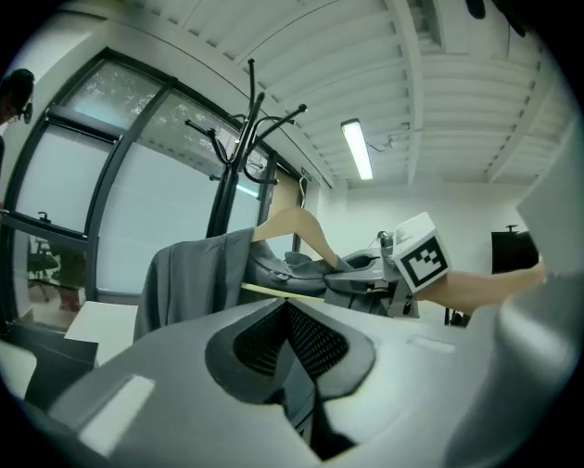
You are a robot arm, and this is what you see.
Which of these two is further from the camera: the rack, the spot at (290, 138)?
=> The spot at (290, 138).
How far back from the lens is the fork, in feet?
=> Not found.
